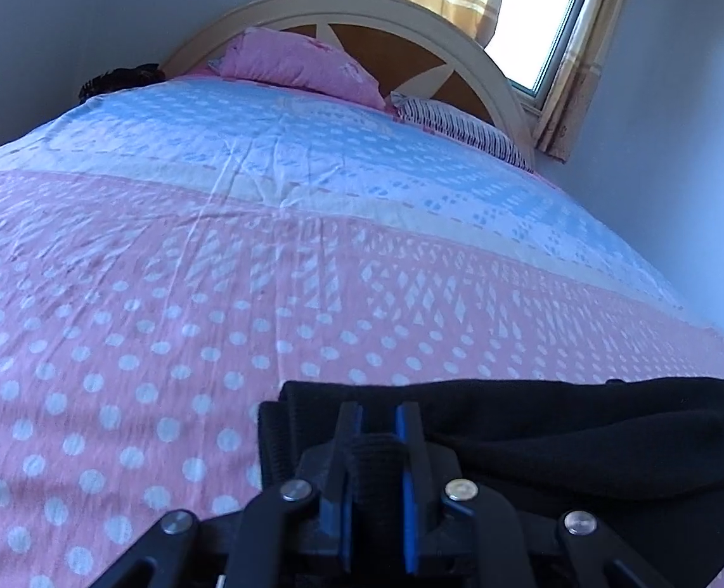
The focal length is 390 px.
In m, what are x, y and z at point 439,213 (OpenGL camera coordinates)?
(0.093, 0.098, -0.454)

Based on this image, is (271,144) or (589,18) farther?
(589,18)

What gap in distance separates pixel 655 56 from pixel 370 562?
280.5 cm

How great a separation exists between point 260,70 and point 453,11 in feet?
3.523

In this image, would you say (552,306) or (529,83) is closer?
(552,306)

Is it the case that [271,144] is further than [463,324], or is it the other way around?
[271,144]

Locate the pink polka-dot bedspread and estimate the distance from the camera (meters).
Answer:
(105,329), 0.155 meters

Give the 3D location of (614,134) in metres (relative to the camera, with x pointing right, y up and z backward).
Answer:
(1.519, 1.006, -1.859)

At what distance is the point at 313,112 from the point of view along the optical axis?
897mm

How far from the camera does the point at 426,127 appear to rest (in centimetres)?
137.9

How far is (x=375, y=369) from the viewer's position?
0.199m

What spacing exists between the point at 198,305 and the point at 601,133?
244.8 centimetres

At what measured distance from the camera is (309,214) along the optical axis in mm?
337

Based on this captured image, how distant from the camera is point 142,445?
0.119 metres

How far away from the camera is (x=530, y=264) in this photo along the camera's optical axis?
0.428 meters

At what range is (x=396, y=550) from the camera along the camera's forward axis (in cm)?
7.4

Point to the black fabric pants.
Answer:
[579,442]

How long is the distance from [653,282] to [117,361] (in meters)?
0.966

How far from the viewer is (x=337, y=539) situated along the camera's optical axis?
6.3 centimetres
